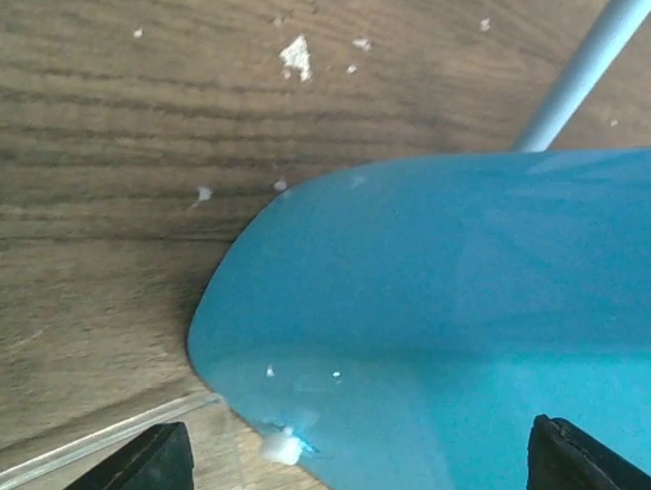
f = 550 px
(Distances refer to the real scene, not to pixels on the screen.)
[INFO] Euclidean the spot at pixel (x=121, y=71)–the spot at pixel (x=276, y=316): 0.098 m
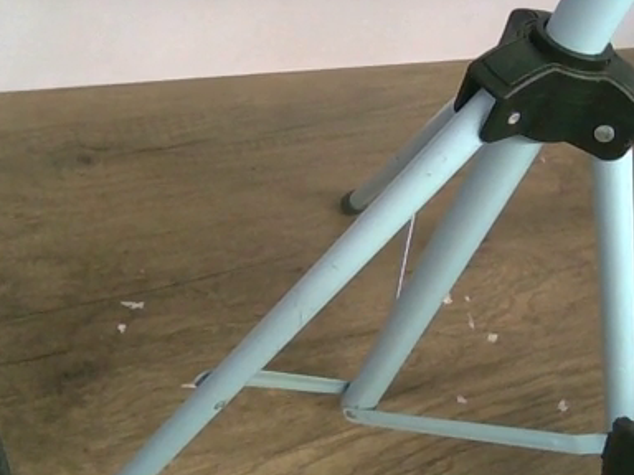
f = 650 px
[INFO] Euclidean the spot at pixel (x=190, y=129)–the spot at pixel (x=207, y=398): 0.352 m
